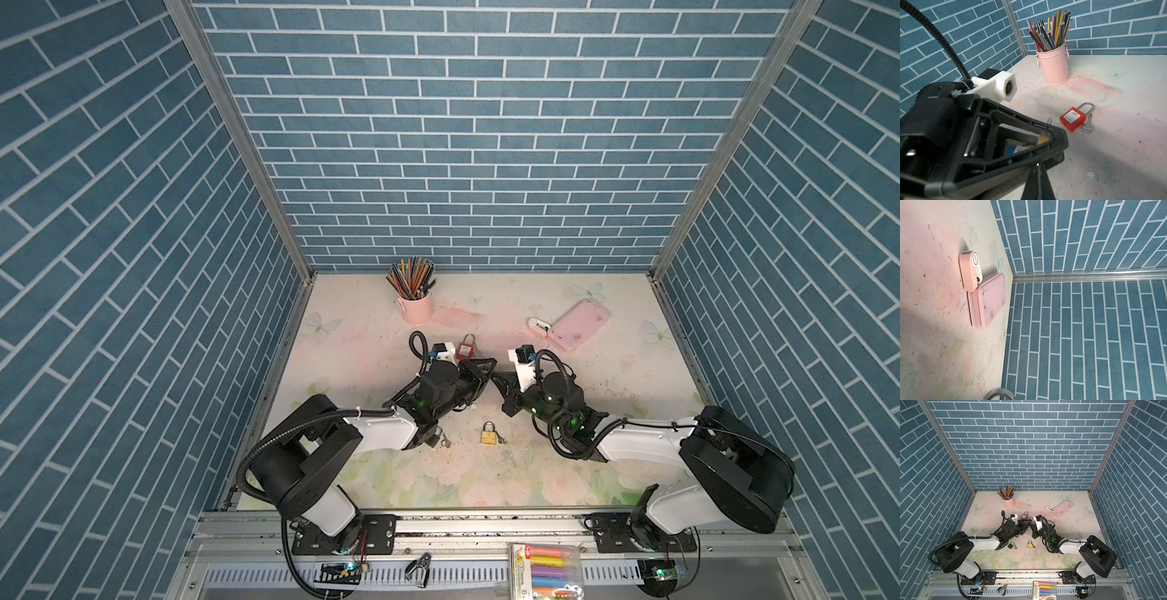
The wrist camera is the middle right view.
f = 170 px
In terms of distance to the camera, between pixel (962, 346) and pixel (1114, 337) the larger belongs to pixel (1114, 337).
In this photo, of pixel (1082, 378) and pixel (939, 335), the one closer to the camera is pixel (939, 335).
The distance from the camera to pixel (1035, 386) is 64.4 cm.
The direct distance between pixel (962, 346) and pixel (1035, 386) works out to 43.5 cm.
